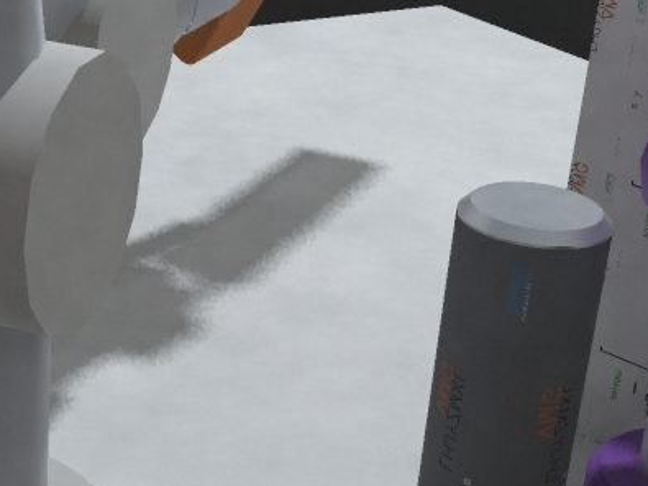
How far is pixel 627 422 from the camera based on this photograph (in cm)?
66.4

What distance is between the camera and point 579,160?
2.130 feet

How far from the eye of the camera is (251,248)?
83.4 centimetres

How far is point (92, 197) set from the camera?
0.46 m
